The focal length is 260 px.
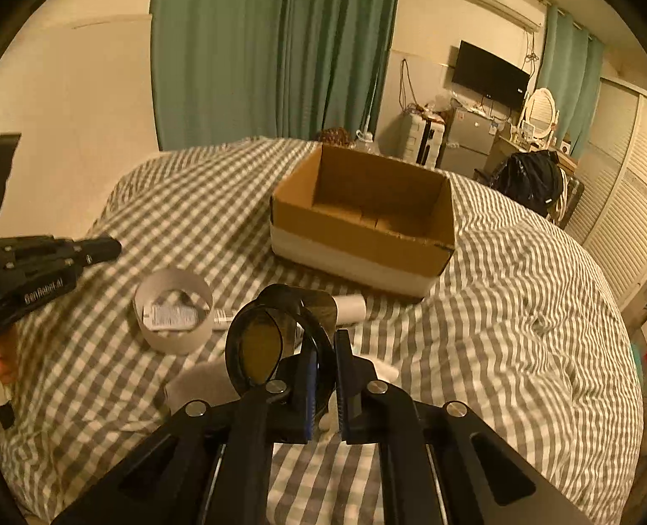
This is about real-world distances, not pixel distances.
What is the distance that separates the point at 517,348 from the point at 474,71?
2.428 m

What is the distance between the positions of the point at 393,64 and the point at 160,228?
7.580 ft

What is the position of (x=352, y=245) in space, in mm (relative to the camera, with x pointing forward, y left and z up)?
(290, -33, 19)

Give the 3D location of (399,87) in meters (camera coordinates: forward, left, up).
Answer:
(1.804, -0.657, 1.522)

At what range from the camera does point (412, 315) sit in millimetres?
292

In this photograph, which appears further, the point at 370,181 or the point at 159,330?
the point at 370,181

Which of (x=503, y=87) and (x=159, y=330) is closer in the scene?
(x=159, y=330)

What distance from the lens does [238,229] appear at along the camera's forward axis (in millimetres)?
355

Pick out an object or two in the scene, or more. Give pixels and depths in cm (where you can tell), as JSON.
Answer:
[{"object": "small tube", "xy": [169, 316], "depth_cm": 21.4}, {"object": "dark see-through cup", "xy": [279, 344]}]

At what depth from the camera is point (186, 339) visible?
199mm

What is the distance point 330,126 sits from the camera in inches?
89.08

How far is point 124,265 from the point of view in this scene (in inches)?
8.75

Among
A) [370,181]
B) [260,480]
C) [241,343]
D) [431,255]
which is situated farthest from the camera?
[370,181]

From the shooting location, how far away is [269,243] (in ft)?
1.209

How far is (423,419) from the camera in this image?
2.52 inches

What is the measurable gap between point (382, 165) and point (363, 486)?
41.9cm

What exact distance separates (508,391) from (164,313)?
12.65 inches

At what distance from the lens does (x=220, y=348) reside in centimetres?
22.8
